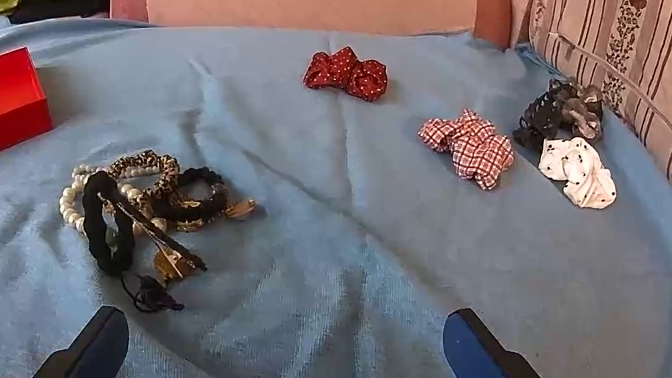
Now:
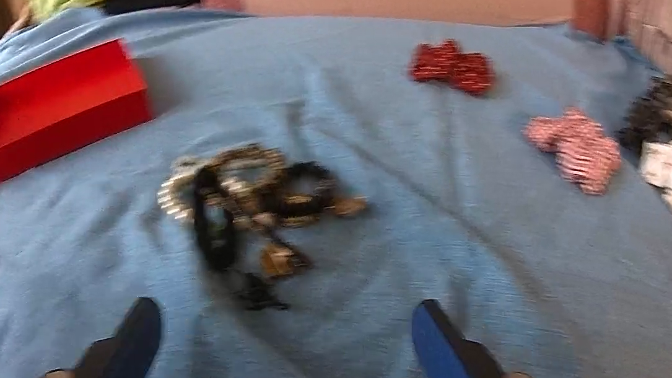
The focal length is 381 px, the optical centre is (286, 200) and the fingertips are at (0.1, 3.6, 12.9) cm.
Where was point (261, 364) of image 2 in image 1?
[160, 365]
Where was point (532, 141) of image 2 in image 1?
[427, 142]
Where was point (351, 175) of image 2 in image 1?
[244, 180]
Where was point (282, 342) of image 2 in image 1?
[179, 343]
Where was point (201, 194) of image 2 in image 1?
[99, 202]
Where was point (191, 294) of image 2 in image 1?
[90, 300]
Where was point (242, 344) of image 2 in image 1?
[141, 346]
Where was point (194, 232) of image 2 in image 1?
[91, 239]
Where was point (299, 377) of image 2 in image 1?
[200, 376]
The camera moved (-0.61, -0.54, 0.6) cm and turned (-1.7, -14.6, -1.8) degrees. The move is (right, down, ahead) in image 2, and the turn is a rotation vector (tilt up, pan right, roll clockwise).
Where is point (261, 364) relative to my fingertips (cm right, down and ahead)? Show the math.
Match in image 1: (160, 365)
Lens distortion: too large to triangulate
Estimated depth ≈ 15.6 cm
Right of the camera ≈ -1.1 cm
Down from the camera ≈ 7.2 cm
Offset = (right, down, depth) − fingertips = (-1.1, 7.2, 15.6) − (0.1, 3.6, 12.9) = (-1.2, 3.6, 2.7) cm
If I closed now, would that point be between the fingertips? no
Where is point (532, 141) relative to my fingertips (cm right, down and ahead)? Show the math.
Match in image 1: (427, 142)
Lens distortion: too large to triangulate
Estimated depth ≈ 27.1 cm
Right of the camera ≈ 20.9 cm
Down from the camera ≈ -5.0 cm
Offset = (right, down, depth) − fingertips = (20.9, -5.0, 27.1) − (0.1, 3.6, 12.9) = (20.8, -8.6, 14.2) cm
If I closed now, would that point be between the fingertips? no
